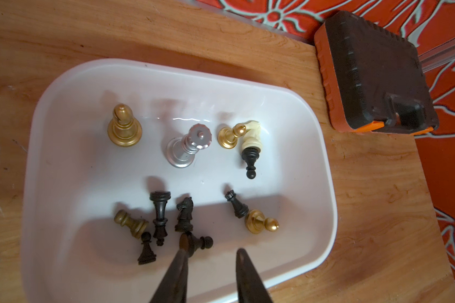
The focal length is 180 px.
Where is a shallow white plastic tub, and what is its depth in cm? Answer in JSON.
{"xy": [88, 178], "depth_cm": 15.8}
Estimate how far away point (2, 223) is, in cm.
13.5
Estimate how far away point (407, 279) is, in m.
0.321
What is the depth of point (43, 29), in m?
0.170
